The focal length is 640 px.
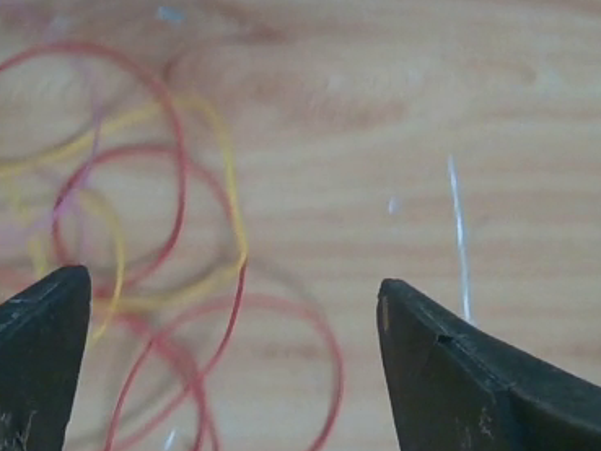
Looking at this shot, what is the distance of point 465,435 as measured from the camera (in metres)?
0.10

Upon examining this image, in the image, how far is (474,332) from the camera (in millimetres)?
110

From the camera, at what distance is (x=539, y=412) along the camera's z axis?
0.08 meters

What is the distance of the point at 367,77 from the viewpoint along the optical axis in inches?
9.95

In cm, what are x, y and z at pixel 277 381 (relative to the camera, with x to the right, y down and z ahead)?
(-0.9, 6.1, 25.0)

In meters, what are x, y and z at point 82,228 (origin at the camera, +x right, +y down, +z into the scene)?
(-0.081, 0.001, 0.230)

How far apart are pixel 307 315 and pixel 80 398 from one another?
92mm

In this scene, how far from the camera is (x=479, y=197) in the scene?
0.27 m

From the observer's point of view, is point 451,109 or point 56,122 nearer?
point 56,122

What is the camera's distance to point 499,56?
0.27 m

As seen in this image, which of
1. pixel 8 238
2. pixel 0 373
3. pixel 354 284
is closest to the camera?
pixel 0 373

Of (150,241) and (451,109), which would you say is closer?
(150,241)

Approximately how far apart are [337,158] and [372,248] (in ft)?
0.12

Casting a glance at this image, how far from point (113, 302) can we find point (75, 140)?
0.06 m

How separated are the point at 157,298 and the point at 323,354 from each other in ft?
0.23

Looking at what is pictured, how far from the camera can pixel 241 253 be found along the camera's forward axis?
24.4cm

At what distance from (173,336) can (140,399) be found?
0.089 ft

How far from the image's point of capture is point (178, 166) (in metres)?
0.24

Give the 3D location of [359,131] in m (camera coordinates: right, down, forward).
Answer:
(0.023, -0.037, 0.253)

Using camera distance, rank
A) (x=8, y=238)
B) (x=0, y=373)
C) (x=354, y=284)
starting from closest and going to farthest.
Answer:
(x=0, y=373)
(x=8, y=238)
(x=354, y=284)

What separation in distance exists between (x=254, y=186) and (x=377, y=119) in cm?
5.6

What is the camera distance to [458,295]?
0.27 m

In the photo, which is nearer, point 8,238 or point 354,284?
point 8,238
